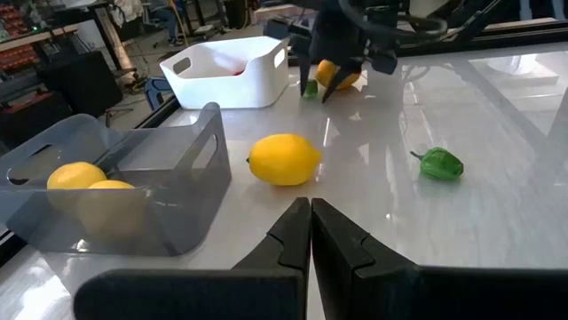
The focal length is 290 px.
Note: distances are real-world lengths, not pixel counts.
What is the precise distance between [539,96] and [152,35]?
533.9cm

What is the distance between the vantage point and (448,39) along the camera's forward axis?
1.751 ft

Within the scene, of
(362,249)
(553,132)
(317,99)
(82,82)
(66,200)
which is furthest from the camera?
(82,82)

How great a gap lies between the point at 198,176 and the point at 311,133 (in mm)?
174

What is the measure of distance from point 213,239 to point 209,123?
0.10 m

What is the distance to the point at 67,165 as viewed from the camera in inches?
11.43

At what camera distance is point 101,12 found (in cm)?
340.9

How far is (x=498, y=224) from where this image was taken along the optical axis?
21.8 cm

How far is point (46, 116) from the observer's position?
2.61m

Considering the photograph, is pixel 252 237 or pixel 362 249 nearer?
pixel 362 249

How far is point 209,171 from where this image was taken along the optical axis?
0.26 m

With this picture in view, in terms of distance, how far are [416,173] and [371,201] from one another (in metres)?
0.06

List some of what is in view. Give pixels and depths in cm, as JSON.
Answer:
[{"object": "orange fruit", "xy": [325, 71], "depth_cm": 43.9}]

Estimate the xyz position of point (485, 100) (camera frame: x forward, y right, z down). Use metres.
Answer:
(0.372, 0.261, -0.082)

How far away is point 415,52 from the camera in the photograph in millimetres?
546

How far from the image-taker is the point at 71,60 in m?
2.81

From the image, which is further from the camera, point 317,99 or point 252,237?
point 317,99

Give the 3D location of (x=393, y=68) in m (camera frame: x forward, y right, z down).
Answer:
(0.368, 0.138, -0.122)
